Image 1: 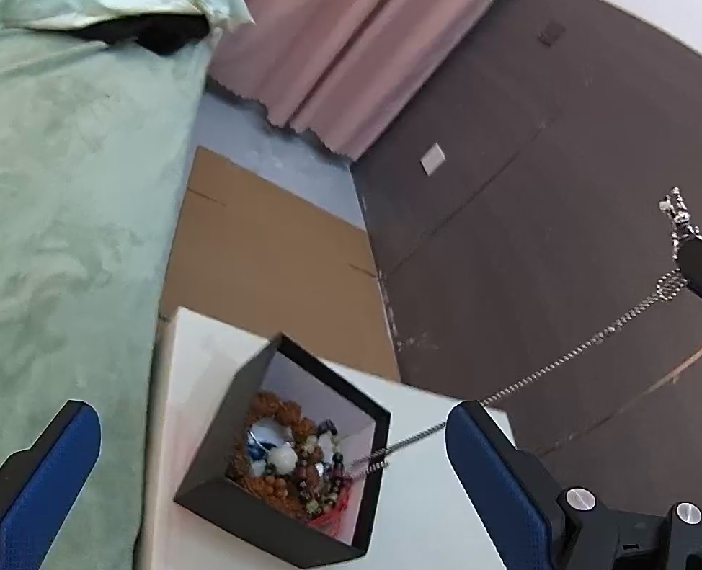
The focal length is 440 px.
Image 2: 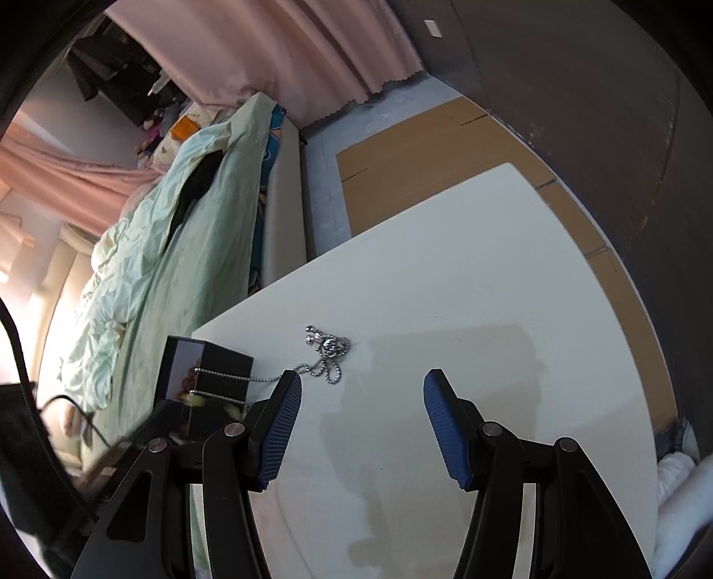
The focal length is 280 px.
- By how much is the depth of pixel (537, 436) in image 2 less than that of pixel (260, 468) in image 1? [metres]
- 0.133 m
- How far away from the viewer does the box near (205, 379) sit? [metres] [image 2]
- 0.204 m
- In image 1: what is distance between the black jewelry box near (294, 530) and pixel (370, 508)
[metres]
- 0.054 m
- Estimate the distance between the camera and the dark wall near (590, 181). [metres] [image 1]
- 0.921 m
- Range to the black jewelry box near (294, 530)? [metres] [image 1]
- 0.210 m
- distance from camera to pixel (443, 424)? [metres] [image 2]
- 0.085 m
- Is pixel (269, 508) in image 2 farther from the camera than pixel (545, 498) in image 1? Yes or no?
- yes
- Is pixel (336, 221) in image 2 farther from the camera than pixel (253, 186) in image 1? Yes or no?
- no
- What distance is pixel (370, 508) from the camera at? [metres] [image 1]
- 0.245 m
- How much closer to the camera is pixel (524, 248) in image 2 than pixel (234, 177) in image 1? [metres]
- 1.100 m
